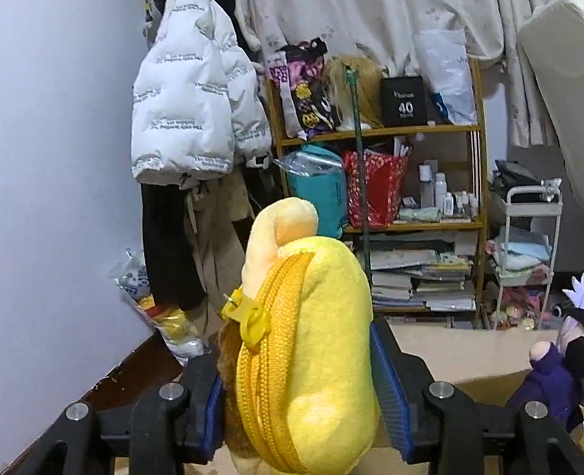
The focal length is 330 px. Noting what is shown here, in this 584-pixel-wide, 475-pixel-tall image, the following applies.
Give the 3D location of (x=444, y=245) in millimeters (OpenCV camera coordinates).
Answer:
(556, 27, 1113)

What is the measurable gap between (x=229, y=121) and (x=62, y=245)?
69.0 centimetres

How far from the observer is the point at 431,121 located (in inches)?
38.03

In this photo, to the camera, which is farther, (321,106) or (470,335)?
(321,106)

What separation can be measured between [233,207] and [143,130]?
1.535 feet

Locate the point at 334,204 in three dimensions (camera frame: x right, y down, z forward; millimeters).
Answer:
(139, -107, 1068)

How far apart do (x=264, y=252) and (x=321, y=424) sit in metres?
0.055

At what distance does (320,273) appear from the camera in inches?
3.96

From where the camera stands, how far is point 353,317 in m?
0.099

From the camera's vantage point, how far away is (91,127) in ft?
3.272

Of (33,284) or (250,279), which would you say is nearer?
(250,279)

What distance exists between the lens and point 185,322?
1.141m

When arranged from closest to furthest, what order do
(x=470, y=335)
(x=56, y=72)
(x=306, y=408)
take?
(x=306, y=408) < (x=470, y=335) < (x=56, y=72)

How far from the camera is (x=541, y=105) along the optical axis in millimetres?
837

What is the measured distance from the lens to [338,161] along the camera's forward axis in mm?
1033

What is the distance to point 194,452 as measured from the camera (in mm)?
61

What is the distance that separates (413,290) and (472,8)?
1.096m

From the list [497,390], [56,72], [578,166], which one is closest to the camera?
[497,390]

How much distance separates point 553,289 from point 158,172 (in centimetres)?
162.6

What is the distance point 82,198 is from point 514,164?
1.482 m

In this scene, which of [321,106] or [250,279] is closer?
[250,279]

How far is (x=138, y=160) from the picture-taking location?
74.3cm

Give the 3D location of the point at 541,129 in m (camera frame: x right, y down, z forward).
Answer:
(0.858, -0.380, 0.855)
